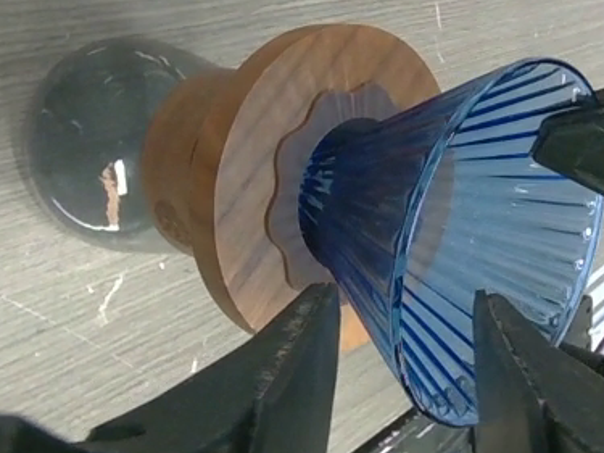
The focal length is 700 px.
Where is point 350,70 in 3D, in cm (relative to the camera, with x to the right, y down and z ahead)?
(1.4, -4.4, 19.8)

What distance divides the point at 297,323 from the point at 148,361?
0.242 m

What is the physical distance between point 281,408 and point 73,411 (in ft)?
0.859

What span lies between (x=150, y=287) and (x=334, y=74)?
0.179m

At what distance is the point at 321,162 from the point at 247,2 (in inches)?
7.08

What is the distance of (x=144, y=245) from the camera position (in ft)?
1.088

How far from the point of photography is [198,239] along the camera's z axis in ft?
0.615

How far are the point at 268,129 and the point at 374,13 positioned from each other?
242 millimetres

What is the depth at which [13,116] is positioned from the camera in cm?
28.5

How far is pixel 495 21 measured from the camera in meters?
0.477

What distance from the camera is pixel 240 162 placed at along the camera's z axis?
0.589 ft

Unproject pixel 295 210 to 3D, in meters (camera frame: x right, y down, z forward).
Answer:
(-0.001, -0.004, 0.193)

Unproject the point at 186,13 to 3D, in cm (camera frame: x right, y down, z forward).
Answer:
(-5.1, -9.6, 32.3)

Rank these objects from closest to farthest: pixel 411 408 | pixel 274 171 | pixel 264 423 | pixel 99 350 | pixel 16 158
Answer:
1. pixel 264 423
2. pixel 274 171
3. pixel 16 158
4. pixel 99 350
5. pixel 411 408

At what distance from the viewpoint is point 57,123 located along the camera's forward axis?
29.4 cm

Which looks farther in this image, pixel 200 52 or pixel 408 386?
pixel 200 52

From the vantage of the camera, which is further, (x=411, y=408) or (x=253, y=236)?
(x=411, y=408)

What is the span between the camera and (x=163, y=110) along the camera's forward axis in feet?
0.782

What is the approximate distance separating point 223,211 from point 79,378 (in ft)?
0.583

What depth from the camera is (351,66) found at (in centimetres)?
19.7

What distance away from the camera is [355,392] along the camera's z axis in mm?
451

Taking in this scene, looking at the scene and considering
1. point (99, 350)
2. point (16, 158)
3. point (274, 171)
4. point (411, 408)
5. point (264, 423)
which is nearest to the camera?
point (264, 423)
